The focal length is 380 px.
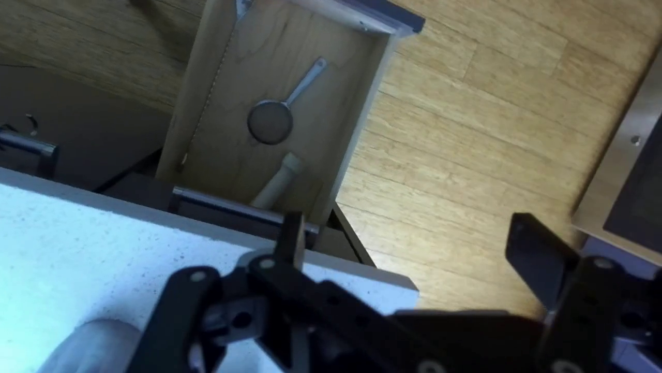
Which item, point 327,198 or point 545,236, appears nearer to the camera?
point 545,236

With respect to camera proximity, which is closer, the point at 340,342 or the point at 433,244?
the point at 340,342

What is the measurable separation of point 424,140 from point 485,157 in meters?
0.299

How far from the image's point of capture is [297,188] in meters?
0.695

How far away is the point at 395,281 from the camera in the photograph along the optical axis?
0.422m

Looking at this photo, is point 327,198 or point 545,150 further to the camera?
point 545,150

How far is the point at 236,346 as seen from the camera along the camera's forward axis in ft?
1.298

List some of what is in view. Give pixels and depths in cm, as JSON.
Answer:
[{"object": "open light brown wooden drawer", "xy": [258, 56], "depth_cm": 63.9}, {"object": "thick whitish rod", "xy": [277, 181], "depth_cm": 66.0}, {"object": "pale handle", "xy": [304, 84], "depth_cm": 65.9}]

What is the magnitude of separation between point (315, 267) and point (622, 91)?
1910 millimetres

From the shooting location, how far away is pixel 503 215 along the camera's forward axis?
68.03 inches

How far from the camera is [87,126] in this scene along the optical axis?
0.603 metres

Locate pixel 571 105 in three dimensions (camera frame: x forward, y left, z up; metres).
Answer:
(1.662, -1.040, 0.360)

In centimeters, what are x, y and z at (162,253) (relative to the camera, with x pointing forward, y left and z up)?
(35.8, 16.1, -6.2)

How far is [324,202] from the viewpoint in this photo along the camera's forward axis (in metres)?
0.649

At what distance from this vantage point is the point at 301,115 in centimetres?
67.5

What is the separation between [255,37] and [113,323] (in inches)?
18.61

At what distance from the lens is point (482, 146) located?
5.336 ft

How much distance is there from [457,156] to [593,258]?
5.134 ft
